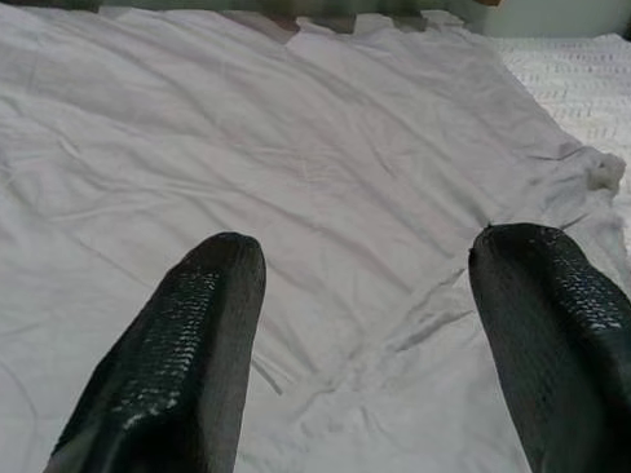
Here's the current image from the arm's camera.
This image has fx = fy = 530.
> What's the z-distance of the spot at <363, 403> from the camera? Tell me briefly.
Close to 338 mm.
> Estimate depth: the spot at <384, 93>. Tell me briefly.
789 mm or so.
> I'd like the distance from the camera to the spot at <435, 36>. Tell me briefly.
It's 984 mm away.
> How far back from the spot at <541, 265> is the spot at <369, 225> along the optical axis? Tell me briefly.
468 mm more distance.
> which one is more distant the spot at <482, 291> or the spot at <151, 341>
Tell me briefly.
The spot at <482, 291> is further.
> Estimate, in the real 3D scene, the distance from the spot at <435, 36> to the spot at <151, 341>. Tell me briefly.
I'd say 1034 mm.
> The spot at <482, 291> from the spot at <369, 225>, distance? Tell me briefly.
I get 447 mm.
